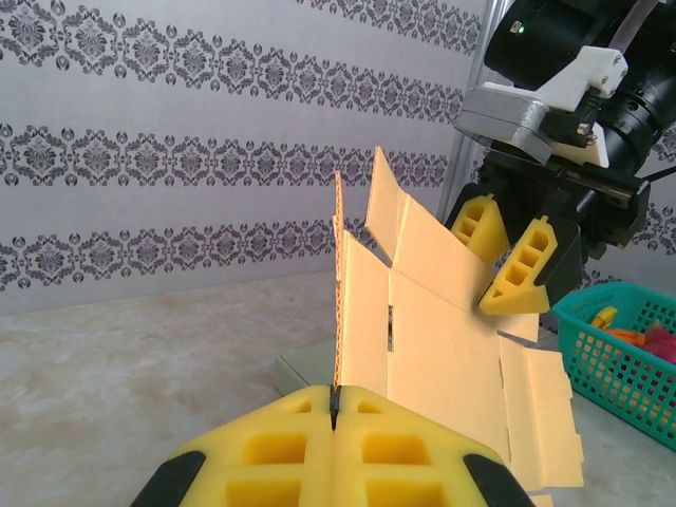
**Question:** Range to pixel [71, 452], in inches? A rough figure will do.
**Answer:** Pixel [71, 452] sits about 14 in away.

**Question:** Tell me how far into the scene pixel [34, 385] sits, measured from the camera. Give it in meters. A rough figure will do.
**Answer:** 0.42 m, roughly.

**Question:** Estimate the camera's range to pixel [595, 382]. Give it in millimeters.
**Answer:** Somewhere near 523 mm.

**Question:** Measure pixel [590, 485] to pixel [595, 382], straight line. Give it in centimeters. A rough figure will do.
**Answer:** I get 16 cm.

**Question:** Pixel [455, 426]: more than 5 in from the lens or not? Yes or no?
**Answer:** yes

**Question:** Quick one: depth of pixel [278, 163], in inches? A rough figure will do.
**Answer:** The depth is 26 in.

